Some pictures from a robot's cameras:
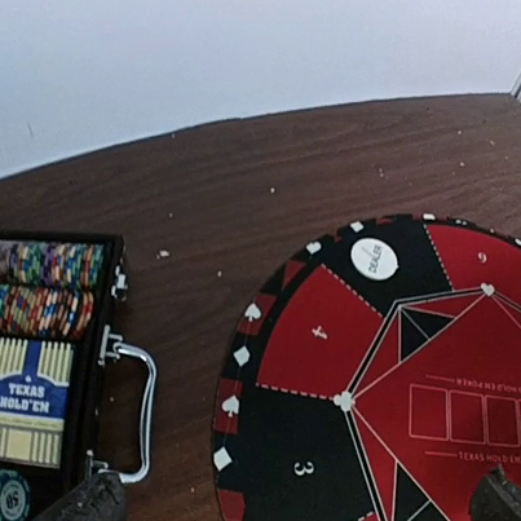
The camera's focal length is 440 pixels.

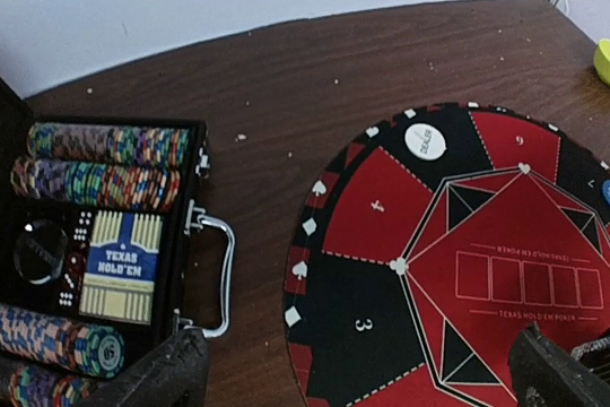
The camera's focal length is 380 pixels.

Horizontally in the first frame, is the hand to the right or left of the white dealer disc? left
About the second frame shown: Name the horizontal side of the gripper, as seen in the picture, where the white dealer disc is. right
